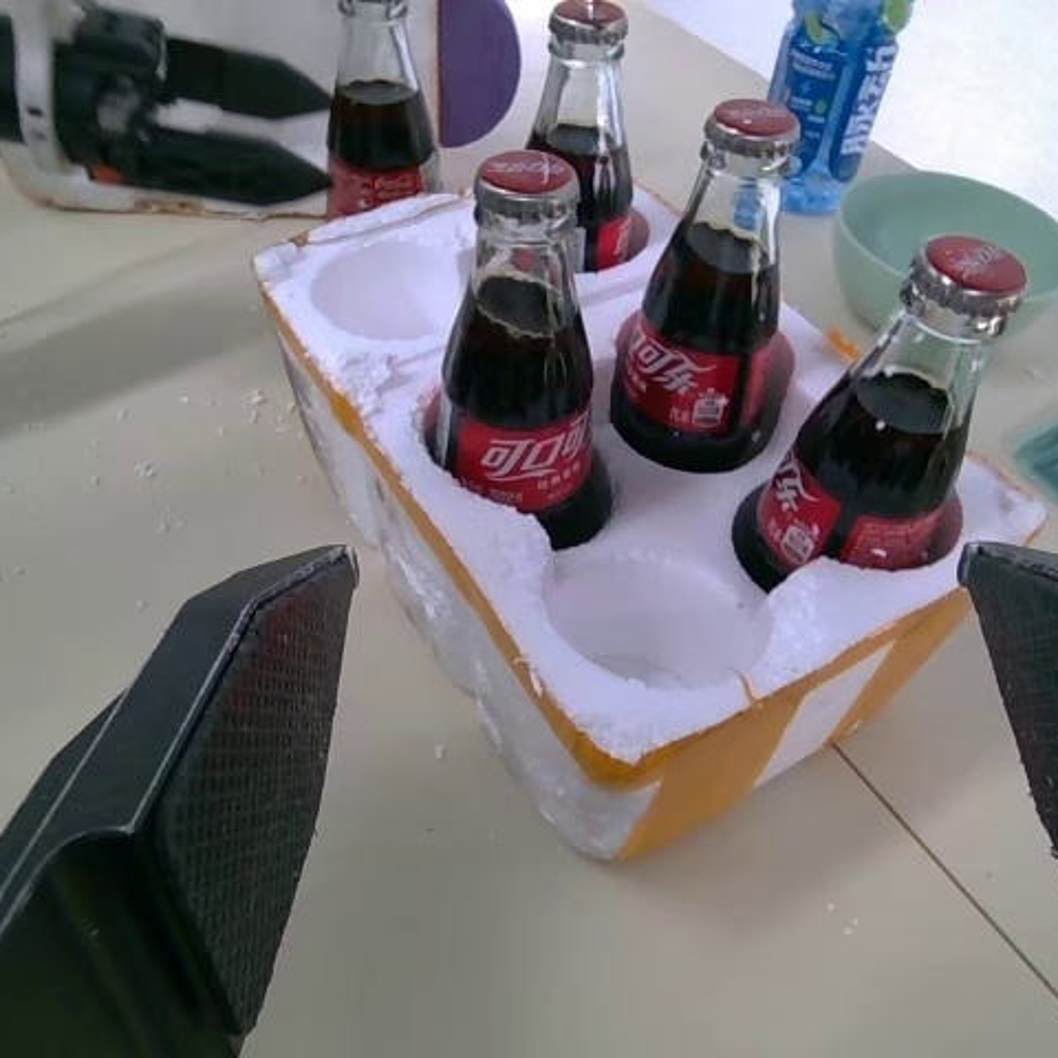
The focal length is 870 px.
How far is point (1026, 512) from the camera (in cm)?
26.6
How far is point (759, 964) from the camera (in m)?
0.281
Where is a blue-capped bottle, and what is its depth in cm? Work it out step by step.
Position in the image: (840, 42)
Opposite edges: (772, 82), (876, 113)
Apparent size = √((876 - 772)² + (113 - 82)²) = 109 px
Physical size ≈ 7.0 cm
Depth = focal length × physical size / apparent size = 870 × 7.0 / 109 = 55.9 cm
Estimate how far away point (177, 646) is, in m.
0.072
